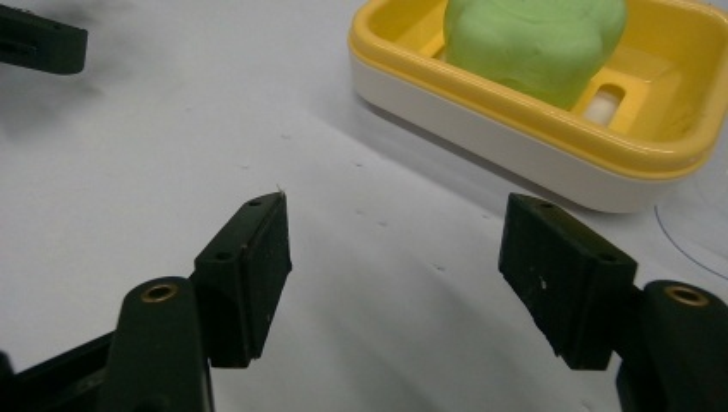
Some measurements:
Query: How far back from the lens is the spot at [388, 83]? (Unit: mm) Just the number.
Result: 142
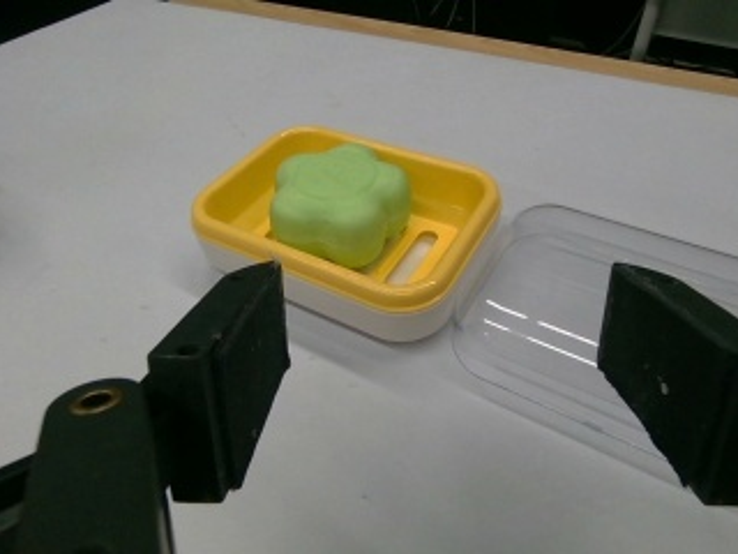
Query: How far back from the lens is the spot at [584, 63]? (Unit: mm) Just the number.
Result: 381
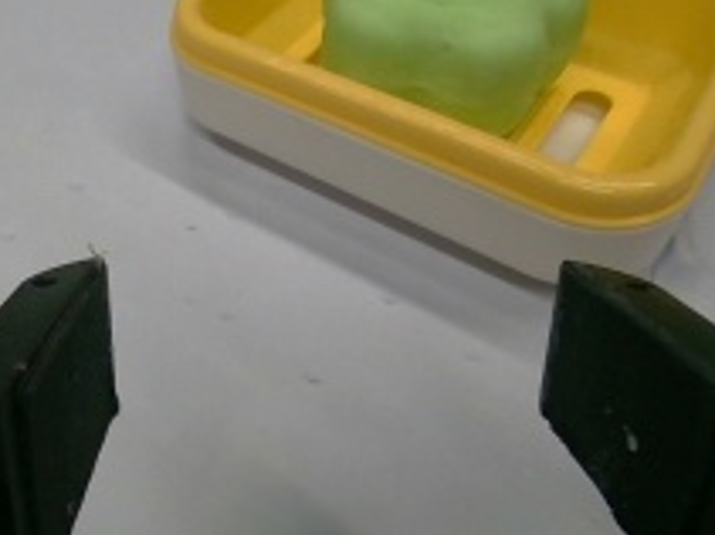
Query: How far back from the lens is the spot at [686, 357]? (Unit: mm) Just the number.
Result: 78
